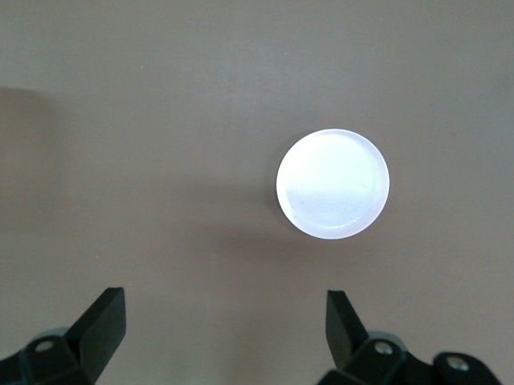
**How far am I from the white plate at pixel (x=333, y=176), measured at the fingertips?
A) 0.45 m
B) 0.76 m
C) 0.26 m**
A) 0.45 m

